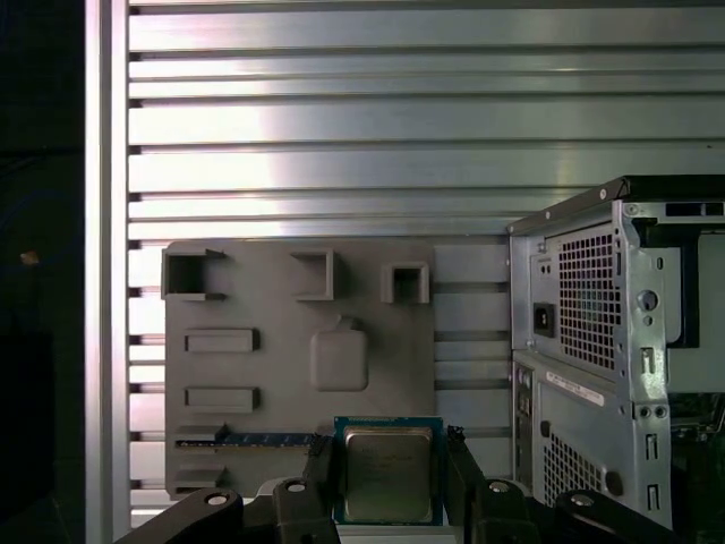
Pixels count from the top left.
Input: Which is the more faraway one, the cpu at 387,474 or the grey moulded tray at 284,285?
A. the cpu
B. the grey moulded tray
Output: B
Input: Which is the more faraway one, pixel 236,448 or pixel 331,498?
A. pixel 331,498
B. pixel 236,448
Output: B
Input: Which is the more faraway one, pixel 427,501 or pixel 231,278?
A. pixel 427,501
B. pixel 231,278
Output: B
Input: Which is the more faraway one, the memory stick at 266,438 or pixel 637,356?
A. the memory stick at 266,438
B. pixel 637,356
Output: A
